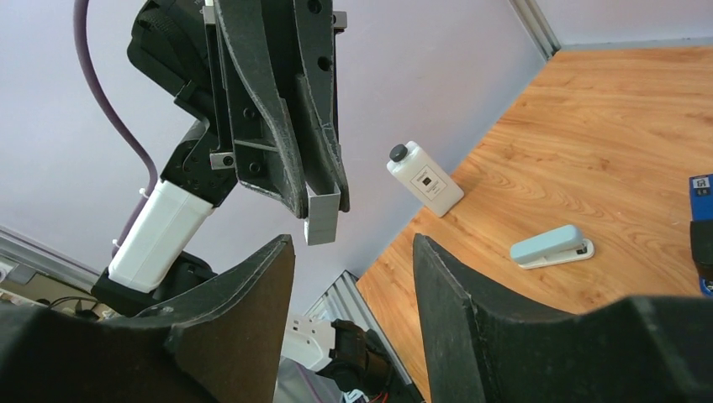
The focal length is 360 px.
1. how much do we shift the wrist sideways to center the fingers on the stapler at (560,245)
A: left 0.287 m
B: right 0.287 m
B
